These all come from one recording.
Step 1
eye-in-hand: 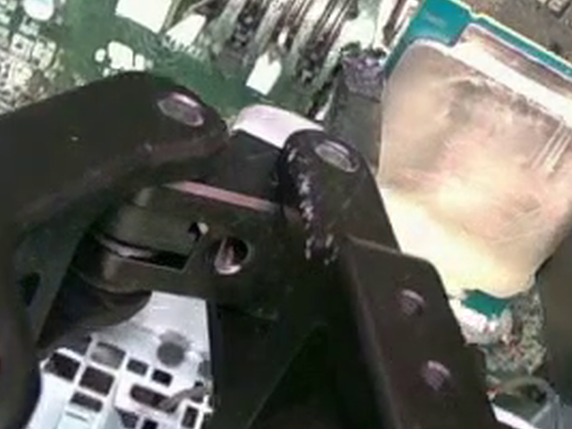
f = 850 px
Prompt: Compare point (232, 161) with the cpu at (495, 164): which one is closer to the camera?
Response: point (232, 161)

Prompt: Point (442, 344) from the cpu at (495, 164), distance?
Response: 66 mm

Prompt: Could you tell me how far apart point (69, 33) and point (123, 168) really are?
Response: 176 mm

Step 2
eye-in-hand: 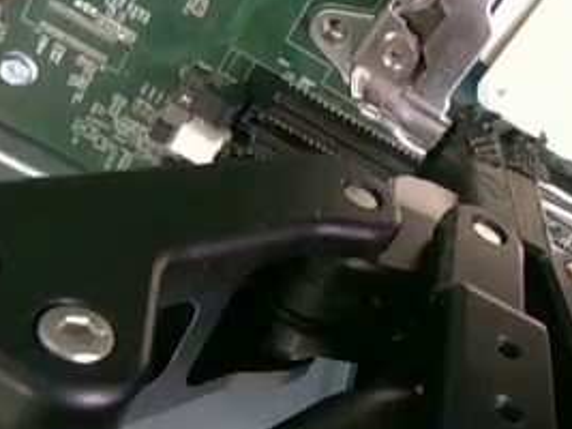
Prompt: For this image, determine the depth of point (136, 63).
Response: 186 mm

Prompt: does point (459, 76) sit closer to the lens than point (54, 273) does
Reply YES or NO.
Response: NO

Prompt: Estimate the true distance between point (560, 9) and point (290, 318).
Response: 83 mm

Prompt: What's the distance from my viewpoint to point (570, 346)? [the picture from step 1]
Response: 132 mm

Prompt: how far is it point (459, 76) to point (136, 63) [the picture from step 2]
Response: 69 mm

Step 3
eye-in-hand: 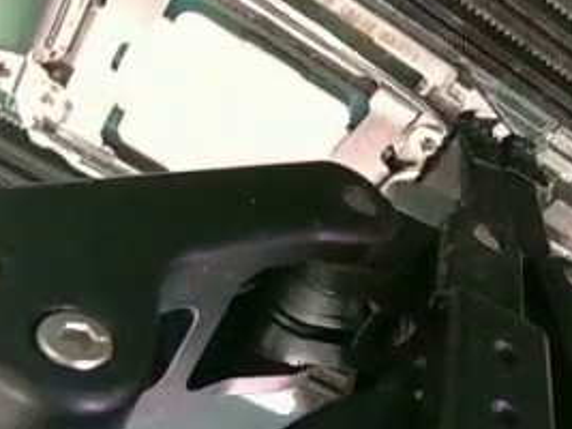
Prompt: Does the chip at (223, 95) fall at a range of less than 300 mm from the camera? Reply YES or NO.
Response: YES

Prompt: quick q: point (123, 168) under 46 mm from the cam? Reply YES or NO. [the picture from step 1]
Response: NO

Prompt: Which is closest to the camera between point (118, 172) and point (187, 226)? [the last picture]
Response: point (187, 226)

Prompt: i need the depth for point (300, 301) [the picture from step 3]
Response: 109 mm

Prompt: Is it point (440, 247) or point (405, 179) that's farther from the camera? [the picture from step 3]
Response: point (405, 179)

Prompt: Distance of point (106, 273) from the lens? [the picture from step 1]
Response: 101 mm

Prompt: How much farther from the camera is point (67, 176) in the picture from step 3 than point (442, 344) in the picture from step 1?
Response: 127 mm

